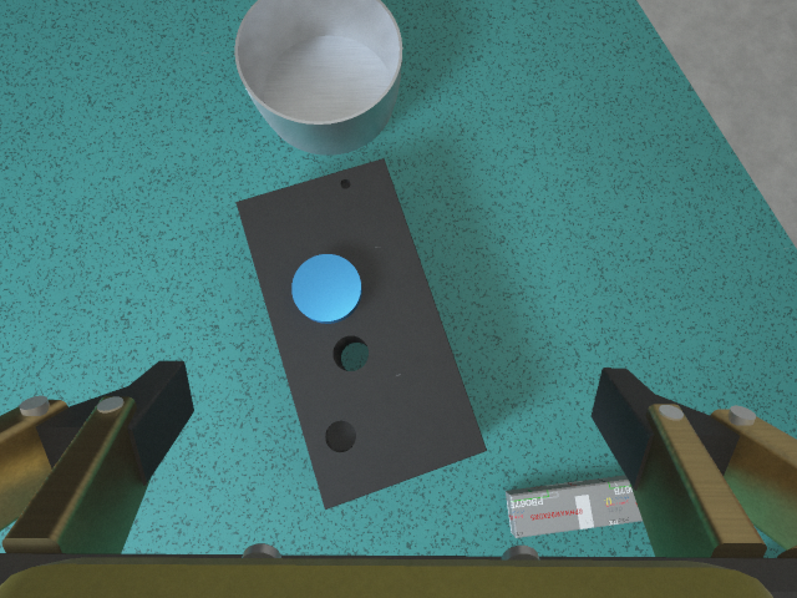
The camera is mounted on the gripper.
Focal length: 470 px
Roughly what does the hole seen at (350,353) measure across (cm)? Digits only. 1.8
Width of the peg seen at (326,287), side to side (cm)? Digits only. 3.5
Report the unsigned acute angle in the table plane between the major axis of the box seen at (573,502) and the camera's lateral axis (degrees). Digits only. 6
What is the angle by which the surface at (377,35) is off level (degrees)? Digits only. 84
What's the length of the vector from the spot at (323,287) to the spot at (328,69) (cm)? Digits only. 16.6
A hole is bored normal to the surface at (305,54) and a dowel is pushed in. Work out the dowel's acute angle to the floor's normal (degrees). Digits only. 0
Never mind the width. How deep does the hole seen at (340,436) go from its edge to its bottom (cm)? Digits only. 0.8
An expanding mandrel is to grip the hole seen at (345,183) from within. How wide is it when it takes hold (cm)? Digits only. 0.6
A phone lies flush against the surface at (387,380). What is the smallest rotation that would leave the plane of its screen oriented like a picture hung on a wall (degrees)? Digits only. 90
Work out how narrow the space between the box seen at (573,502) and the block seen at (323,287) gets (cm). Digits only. 3.2
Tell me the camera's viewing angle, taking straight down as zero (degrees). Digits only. 11
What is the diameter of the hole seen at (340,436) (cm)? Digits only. 1.5
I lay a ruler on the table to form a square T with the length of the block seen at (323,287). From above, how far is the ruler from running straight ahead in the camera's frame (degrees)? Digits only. 72
